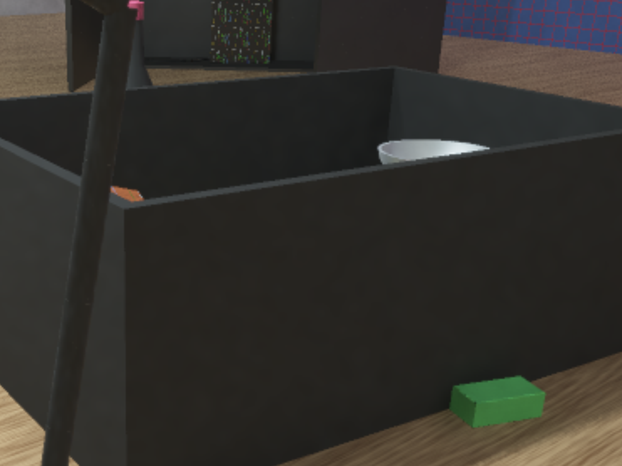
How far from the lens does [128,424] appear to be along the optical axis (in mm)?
612

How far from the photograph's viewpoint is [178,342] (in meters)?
0.621

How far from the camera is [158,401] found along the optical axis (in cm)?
62.3

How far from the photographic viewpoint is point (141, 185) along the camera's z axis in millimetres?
1024

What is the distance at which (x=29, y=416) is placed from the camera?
29.67 inches

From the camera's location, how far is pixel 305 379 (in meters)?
0.707

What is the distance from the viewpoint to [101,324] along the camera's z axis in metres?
0.618

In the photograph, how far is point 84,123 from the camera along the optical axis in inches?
37.88

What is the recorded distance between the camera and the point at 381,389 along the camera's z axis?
30.06 inches
